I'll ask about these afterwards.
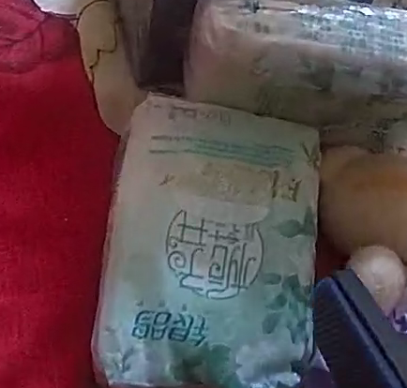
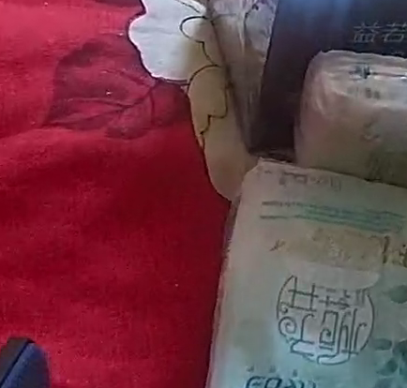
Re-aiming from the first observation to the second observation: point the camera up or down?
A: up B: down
A: up
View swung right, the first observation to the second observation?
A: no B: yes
A: no
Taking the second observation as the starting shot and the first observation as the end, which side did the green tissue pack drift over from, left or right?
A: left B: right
B: right
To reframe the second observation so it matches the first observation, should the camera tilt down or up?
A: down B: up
A: down
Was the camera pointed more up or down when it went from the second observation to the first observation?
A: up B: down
B: down
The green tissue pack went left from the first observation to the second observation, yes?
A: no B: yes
A: no
